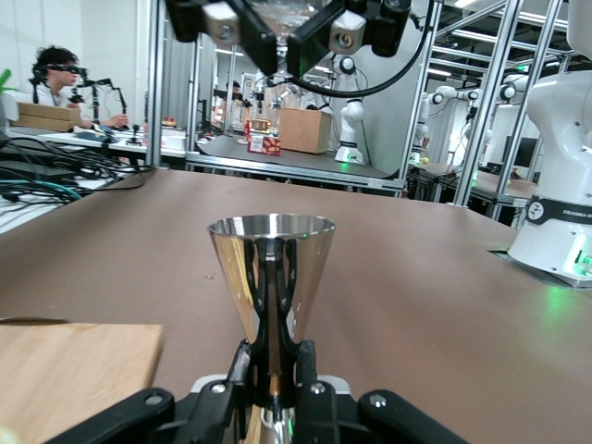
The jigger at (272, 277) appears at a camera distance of 4.6 in.
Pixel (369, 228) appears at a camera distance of 34.9 in.
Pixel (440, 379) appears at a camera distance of 13.9 in.
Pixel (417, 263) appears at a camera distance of 27.0 in.
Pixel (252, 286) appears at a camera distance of 4.6 in.
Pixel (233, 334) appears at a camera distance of 14.8 in.
